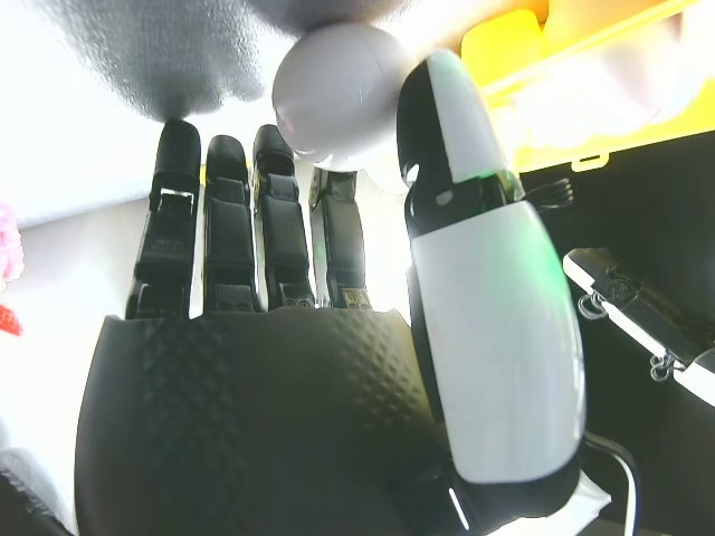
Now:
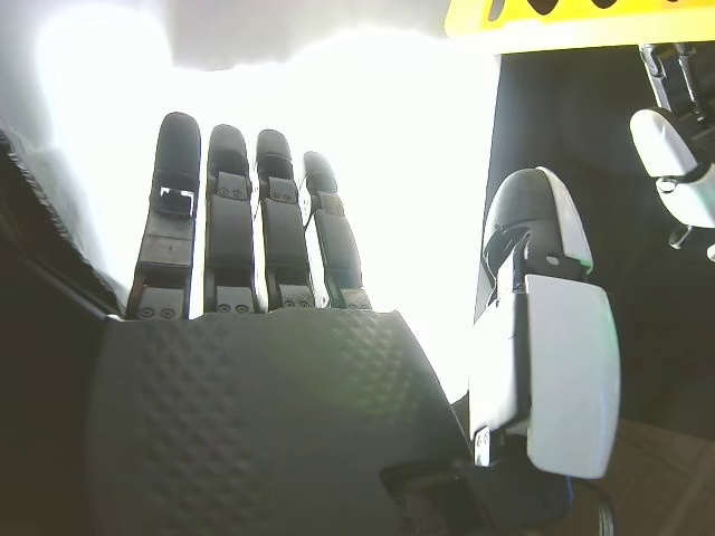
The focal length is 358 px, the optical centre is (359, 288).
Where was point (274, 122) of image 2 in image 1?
hidden
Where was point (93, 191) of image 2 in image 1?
[66, 475]
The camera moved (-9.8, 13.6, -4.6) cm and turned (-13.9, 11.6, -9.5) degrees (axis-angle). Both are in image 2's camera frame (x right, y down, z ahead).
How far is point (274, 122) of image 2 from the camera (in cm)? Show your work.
In image 1: hidden, so can't triangulate
Depth by eye ~ 37.4 cm
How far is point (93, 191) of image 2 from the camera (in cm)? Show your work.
In image 1: (66, 475)
Lens distortion: too large to triangulate
Depth by eye ~ 31.5 cm
